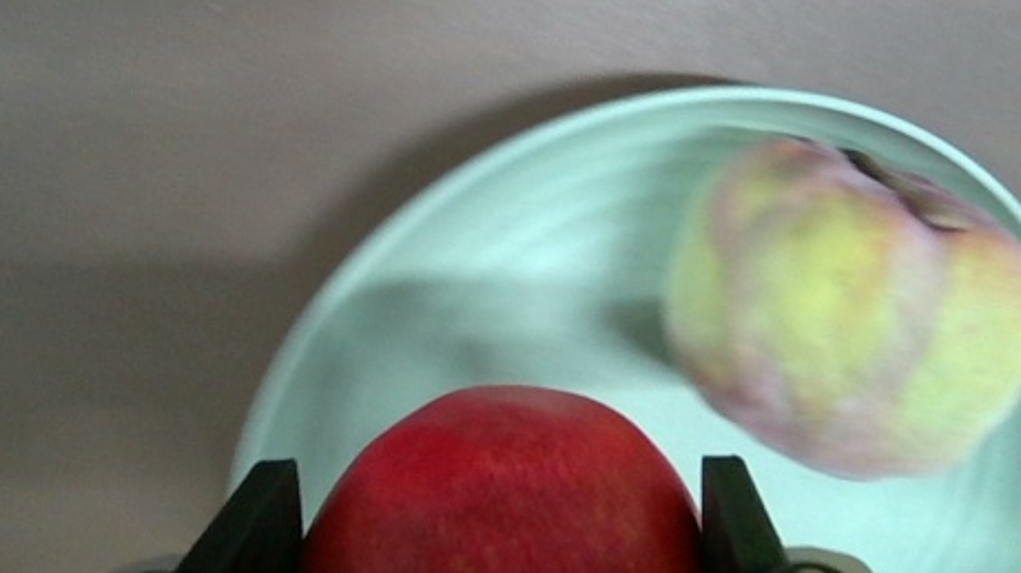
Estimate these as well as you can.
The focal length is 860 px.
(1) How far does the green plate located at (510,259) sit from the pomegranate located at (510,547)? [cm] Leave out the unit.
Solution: 7.9
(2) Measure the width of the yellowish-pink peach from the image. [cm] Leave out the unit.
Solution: 7.1
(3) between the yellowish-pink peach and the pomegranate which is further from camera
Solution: yellowish-pink peach
